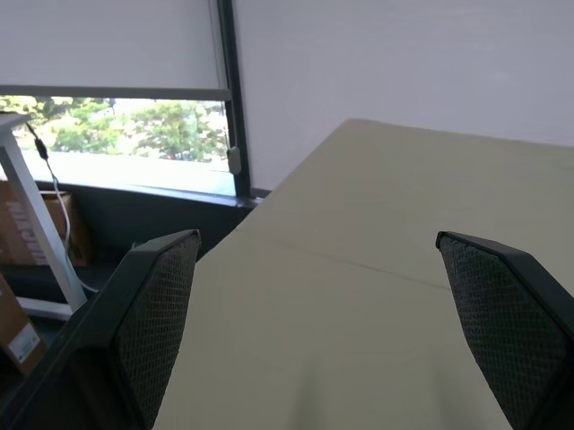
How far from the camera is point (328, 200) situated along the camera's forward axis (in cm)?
41.1

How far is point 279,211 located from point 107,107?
1084 millimetres

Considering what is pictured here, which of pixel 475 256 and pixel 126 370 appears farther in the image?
pixel 475 256

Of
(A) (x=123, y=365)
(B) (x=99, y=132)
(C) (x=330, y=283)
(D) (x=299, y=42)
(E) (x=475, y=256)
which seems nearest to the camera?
(A) (x=123, y=365)

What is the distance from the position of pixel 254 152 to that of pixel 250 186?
116 millimetres

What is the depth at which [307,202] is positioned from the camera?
0.408 metres

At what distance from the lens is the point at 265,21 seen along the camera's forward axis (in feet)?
2.671

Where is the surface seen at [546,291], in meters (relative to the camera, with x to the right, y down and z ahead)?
(0.049, 0.014, 0.066)

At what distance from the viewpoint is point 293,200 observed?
0.413 meters

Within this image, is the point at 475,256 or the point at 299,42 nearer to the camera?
the point at 475,256

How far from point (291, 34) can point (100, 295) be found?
33.88 inches

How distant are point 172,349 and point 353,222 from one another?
306 millimetres

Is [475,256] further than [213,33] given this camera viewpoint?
No

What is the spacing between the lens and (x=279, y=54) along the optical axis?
84.1 centimetres

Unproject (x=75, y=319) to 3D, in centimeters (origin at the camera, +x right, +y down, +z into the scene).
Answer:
(-3.7, 1.8, 6.2)

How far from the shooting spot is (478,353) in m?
0.083

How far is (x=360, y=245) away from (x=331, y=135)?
0.307 meters

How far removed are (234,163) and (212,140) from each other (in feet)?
0.497

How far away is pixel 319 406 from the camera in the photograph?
194mm

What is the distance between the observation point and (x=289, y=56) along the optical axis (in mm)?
835

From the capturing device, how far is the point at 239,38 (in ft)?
2.801

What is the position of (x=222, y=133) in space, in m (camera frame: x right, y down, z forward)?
(-0.194, -0.254, 1.087)

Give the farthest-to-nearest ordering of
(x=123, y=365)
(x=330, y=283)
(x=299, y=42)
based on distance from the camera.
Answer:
(x=299, y=42) → (x=330, y=283) → (x=123, y=365)
